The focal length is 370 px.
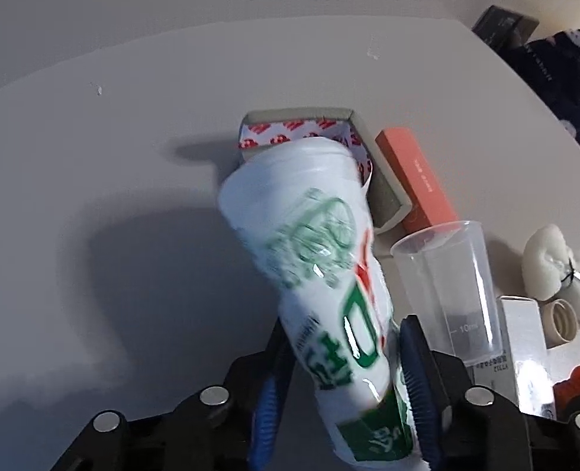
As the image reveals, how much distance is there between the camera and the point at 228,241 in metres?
0.15

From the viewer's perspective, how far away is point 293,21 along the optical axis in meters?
0.25

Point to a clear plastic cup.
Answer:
(445,283)

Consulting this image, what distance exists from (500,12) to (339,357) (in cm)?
50.9

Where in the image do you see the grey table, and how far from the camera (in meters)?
(51,177), 0.144 meters

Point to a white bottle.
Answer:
(324,277)

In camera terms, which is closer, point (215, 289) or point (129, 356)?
point (129, 356)

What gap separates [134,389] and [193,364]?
0.03 m

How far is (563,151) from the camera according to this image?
0.908 ft

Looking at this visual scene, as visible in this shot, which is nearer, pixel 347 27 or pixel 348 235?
pixel 348 235

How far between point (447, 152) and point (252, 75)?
5.22 inches

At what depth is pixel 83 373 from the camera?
0.11 meters

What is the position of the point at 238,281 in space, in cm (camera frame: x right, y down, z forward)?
(-2.1, 1.8, 14.5)

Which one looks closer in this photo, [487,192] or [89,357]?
[89,357]

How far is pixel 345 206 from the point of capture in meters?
0.09

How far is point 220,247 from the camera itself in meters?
0.15

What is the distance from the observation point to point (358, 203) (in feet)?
0.30

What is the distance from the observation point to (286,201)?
84 millimetres

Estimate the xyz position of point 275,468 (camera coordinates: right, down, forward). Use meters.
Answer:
(-0.008, 0.083, 0.113)

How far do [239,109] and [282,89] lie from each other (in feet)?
0.11
